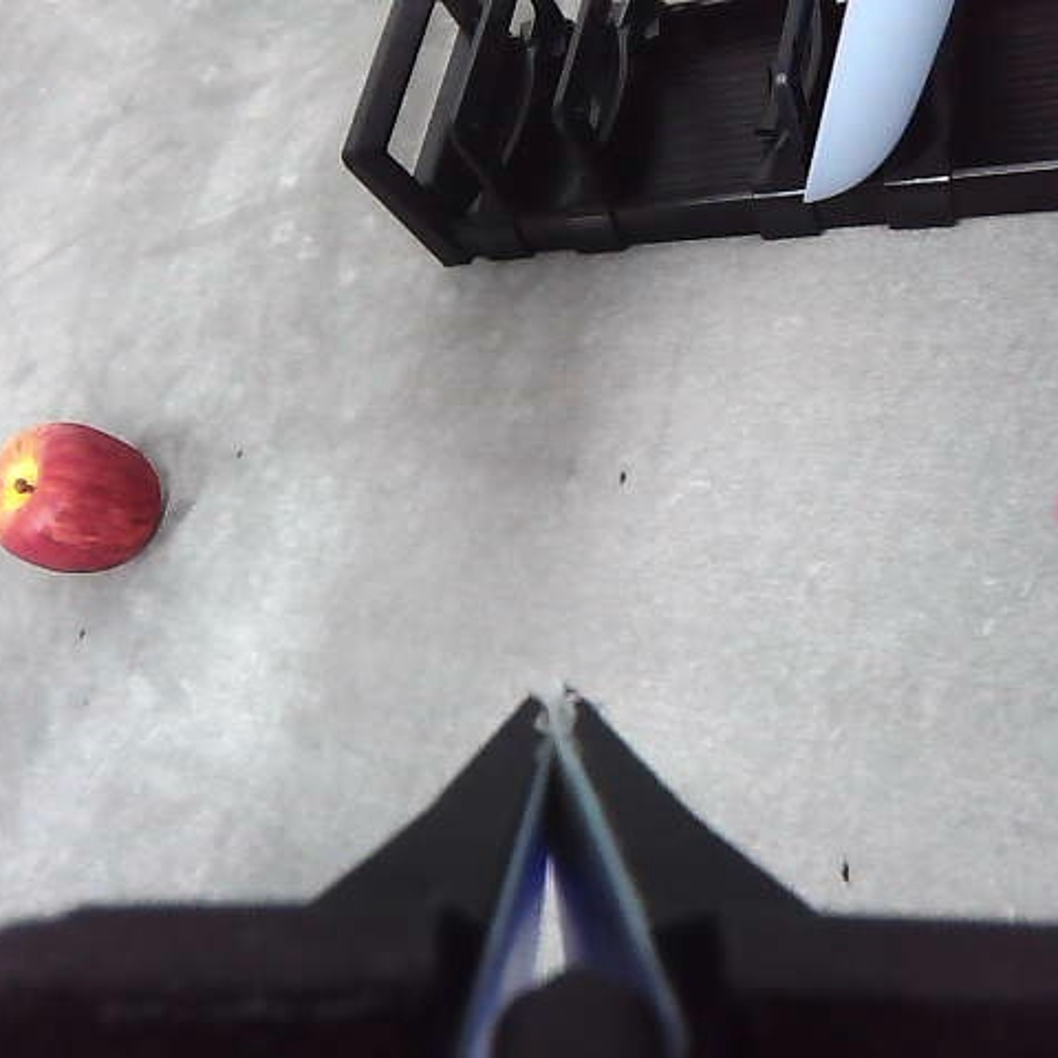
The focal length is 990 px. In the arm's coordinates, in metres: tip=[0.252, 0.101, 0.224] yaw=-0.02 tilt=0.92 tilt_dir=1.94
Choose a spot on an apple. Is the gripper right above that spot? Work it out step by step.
Apple: at (76, 499)
Where the gripper would land: (868, 889)
Offset right in the image ~ -0.326 m
Offset up in the image ~ 0.179 m
Image right, in the arm's axes = (cos(yaw), sin(yaw)) = (cos(-0.02), sin(-0.02)) = (1.000, -0.020)
Image up, in the arm's axes = (-sin(yaw), cos(yaw)) = (0.020, 1.000)
Move = offset right * image right + offset up * image up = -0.326 * (1.000, -0.020) + 0.179 * (0.020, 1.000) = (-0.322, 0.186) m
New position = tip + move = (0.252, 0.101) + (-0.322, 0.186) = (-0.070, 0.287) m
Distance to move = sqrt((-0.322)**2 + 0.186**2) = 0.372 m
Lined up (within 0.02 m)? 0.372 >= 0.02, so no
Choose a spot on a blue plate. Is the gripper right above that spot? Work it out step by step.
Blue plate: at (878, 91)
Where the gripper would land: (868, 889)
Offset right in the image ~ 0.050 m
Offset up in the image ~ 0.193 m
Image right, in the arm's axes = (cos(yaw), sin(yaw)) = (cos(-0.02), sin(-0.02)) = (1.000, -0.020)
Image up, in the arm's axes = (-sin(yaw), cos(yaw)) = (0.020, 1.000)
Move = offset right * image right + offset up * image up = 0.050 * (1.000, -0.020) + 0.193 * (0.020, 1.000) = (0.054, 0.192) m
New position = tip + move = (0.252, 0.101) + (0.054, 0.192) = (0.306, 0.293) m
Distance to move = sqrt(0.054**2 + 0.192**2) = 0.199 m
Lined up (within 0.02 m)? 0.199 >= 0.02, so no
